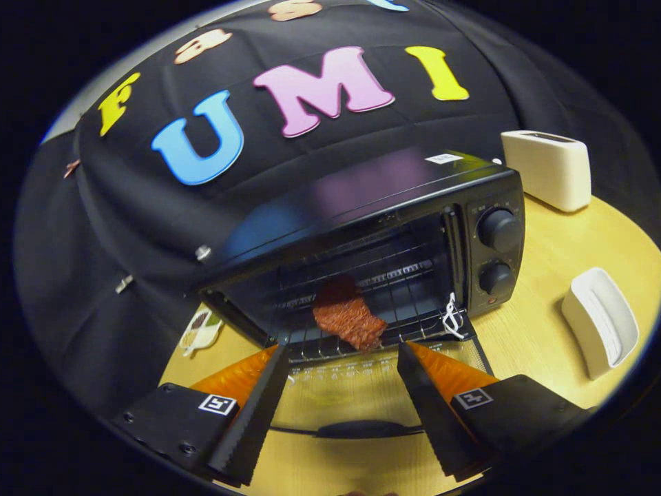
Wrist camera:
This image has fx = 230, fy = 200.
[INFO] the white divided dish at [200, 331] camera range: 43.2cm.
[INFO] Euclidean distance the point at [492, 295] to the toaster oven at [374, 228]: 15.1cm.
[INFO] farther from lens, the point at [387, 124] or the toaster oven at [374, 228]: The point at [387, 124].
[INFO] distance from camera to the point at [272, 146]: 58.1cm.
